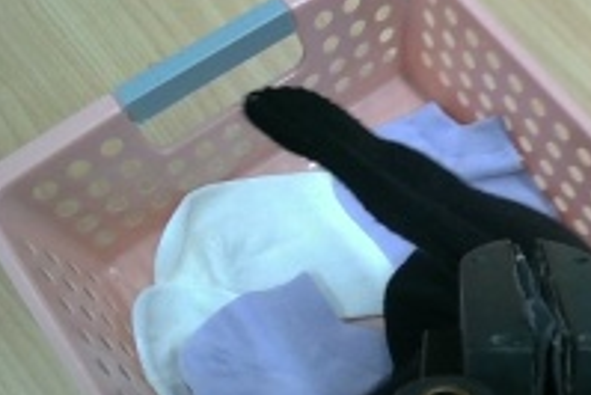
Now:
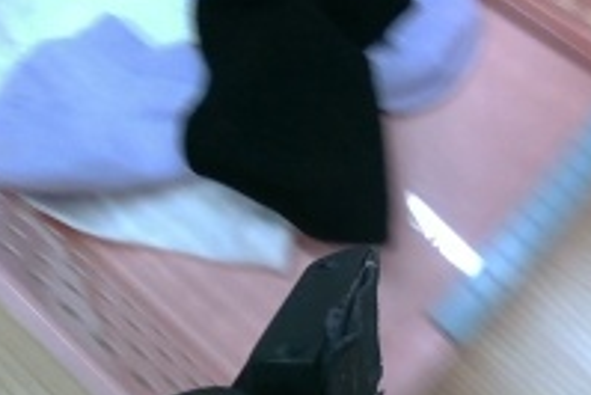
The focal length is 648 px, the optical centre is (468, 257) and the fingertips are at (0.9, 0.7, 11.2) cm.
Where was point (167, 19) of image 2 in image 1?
[354, 286]
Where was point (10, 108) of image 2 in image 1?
[214, 362]
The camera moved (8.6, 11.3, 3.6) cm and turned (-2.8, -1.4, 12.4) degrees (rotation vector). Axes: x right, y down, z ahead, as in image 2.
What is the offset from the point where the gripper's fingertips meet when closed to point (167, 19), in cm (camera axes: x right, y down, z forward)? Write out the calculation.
In image 1: (354, 286)
Lens distortion: small
Without the rotation = (354, 286) rotated by (2.8, 1.4, -12.4) degrees = (376, 276)
Parallax in y = 276 - 19 = 257 px
Pixels from centre = 276 - 257 = 19 px
Depth = (focal length * move down - pixels from centre * move ahead) / parallax = (648 * 11.3 - 19 * 3.6) / 257 = (7322.4 - 68.4) / 257 = 7254 / 257 = 28.2 cm
Right of the camera: about -13.2 cm
Down from the camera: about -10.5 cm
Offset = (right, down, depth) - fingertips = (-13.2, -10.5, 28.2) - (0.9, 0.7, 11.2) = (-14.1, -11.2, 17.0) cm
Between the fingers? no
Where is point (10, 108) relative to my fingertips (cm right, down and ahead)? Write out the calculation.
In image 1: (214, 362)
Lens distortion: small
Without the rotation = (214, 362) rotated by (2.8, 1.4, -12.4) degrees = (259, 379)
Parallax in y = 379 - 108 = 271 px
Pixels from centre = 379 - 257 = 122 px
Depth = (focal length * move down - pixels from centre * move ahead) / parallax = (648 * 11.3 - 122 * 3.6) / 271 = (7322.4 - 439.2) / 271 = 6883.2 / 271 = 25.4 cm
Right of the camera: about -18.1 cm
Down from the camera: about -5.9 cm
Offset = (right, down, depth) - fingertips = (-18.1, -5.9, 25.4) - (0.9, 0.7, 11.2) = (-19.0, -6.6, 14.2) cm
Between the fingers? no
